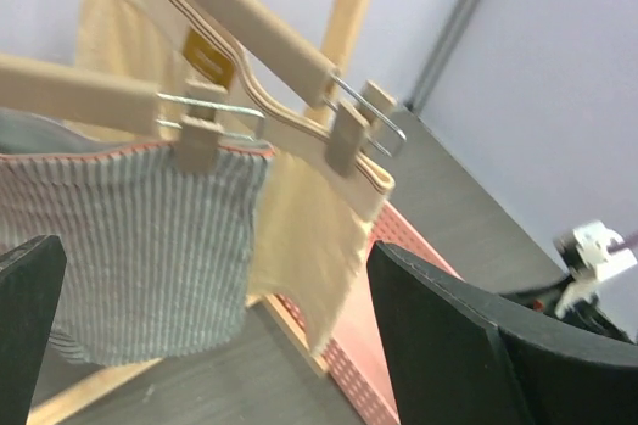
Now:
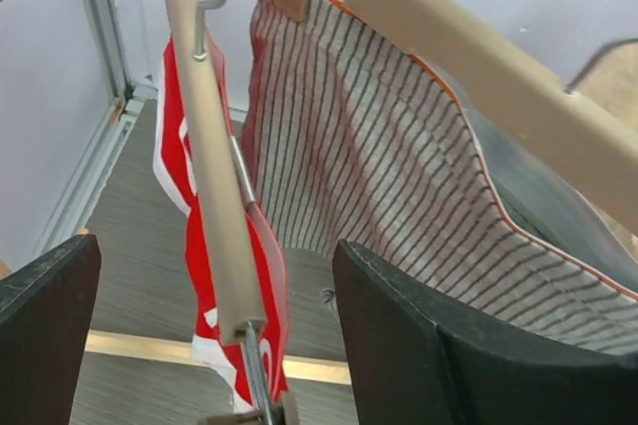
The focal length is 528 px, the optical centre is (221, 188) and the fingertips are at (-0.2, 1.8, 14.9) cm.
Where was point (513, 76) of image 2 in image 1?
out of view
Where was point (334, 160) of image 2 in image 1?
out of view
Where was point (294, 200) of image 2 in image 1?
out of view
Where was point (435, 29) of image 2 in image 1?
out of view
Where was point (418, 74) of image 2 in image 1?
out of view
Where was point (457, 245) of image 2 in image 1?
[17, 205]
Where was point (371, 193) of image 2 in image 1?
out of view
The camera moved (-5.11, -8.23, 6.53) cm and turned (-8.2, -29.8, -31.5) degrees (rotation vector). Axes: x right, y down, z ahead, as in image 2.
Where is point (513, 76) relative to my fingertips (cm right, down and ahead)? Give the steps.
Same point in image 1: out of view, so can't triangulate
Depth ≈ 18.8 cm
Right of the camera = (x - centre x) * depth / focal length = (513 - 221) * 18.8 / 528 = 10.4 cm
Down from the camera = (y - centre y) * depth / focal length = (76 - 188) * 18.8 / 528 = -4.0 cm
From the fingertips = (right, down, depth) - fingertips = (10.4, -4.0, 18.8) - (-0.2, 1.8, 14.9) = (10.6, -5.8, 3.9) cm
Between the fingers? no
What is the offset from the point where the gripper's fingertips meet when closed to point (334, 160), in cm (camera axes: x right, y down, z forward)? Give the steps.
Same point in image 1: out of view, so can't triangulate
Depth ≈ 31.6 cm
Right of the camera = (x - centre x) * depth / focal length = (334 - 221) * 31.6 / 528 = 6.8 cm
Down from the camera = (y - centre y) * depth / focal length = (160 - 188) * 31.6 / 528 = -1.7 cm
From the fingertips = (right, down, depth) - fingertips = (6.8, -1.7, 31.6) - (-0.2, 1.8, 14.9) = (7.0, -3.5, 16.7) cm
Between the fingers? no
